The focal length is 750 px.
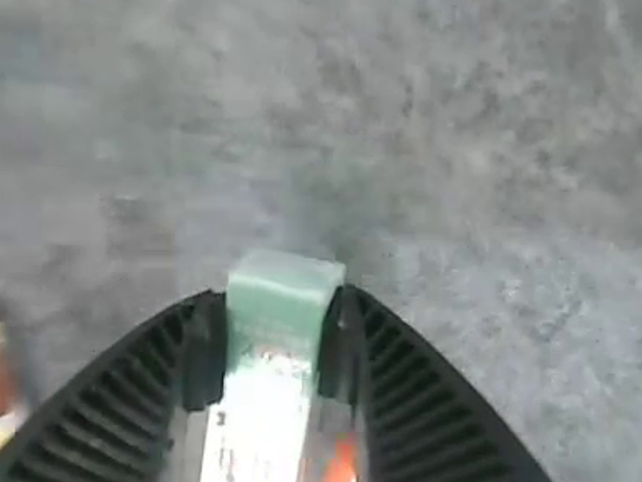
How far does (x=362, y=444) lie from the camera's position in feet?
0.32

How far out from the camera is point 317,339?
0.412 ft

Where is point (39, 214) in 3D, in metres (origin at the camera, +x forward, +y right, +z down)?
(0.159, -0.060, -0.006)

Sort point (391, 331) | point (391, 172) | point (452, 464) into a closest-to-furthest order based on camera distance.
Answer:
point (452, 464)
point (391, 331)
point (391, 172)

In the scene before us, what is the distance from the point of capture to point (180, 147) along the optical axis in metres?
0.15

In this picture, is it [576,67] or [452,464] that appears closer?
[452,464]

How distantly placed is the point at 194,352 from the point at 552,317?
0.07m

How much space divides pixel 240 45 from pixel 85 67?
1.29 inches

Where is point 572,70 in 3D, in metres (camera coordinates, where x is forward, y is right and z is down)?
(0.135, 0.046, -0.031)

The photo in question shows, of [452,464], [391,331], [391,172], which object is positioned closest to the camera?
[452,464]

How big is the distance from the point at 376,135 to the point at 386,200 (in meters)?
0.01

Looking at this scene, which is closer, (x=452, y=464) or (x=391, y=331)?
(x=452, y=464)

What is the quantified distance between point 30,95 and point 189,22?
3.7 centimetres

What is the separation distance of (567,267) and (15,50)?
0.12 m

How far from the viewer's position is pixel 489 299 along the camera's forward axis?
0.15 metres

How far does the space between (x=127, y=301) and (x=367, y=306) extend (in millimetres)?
59

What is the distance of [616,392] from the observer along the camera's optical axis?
0.483ft

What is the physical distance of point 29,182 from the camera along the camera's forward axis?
0.16 m

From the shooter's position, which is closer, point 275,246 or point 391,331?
point 391,331

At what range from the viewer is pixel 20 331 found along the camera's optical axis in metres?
0.17

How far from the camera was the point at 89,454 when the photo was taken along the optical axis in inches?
3.66

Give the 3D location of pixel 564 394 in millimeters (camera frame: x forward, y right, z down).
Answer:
(149, 47, 30)

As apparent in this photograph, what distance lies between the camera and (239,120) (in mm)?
148
